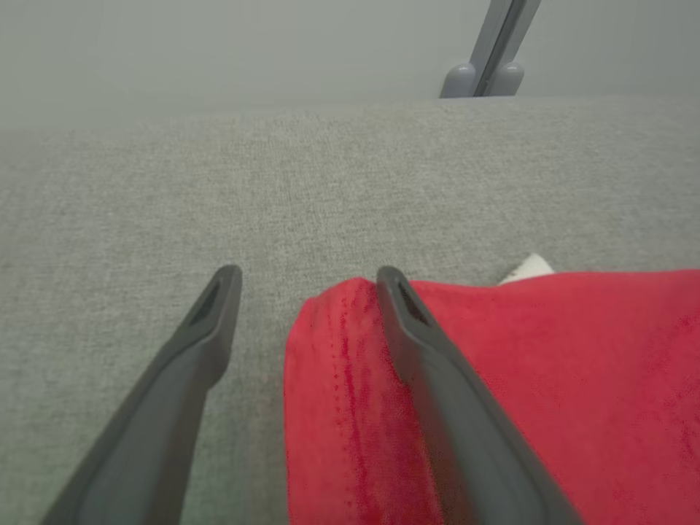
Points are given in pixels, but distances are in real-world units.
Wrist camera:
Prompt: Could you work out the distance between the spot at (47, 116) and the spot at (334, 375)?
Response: The actual distance between the spot at (47, 116) and the spot at (334, 375) is close to 574 mm.

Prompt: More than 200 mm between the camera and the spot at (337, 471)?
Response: Nope

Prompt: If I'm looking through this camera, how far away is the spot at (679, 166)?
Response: The picture puts the spot at (679, 166) at a depth of 188 mm.

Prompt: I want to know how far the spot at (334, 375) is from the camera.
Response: The camera sees the spot at (334, 375) at a depth of 101 mm.

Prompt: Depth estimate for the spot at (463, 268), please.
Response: The depth of the spot at (463, 268) is 135 mm.

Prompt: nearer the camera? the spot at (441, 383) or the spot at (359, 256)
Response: Of the spot at (441, 383) and the spot at (359, 256), nearest the camera position is the spot at (441, 383).

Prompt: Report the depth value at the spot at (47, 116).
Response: The spot at (47, 116) sits 436 mm from the camera.

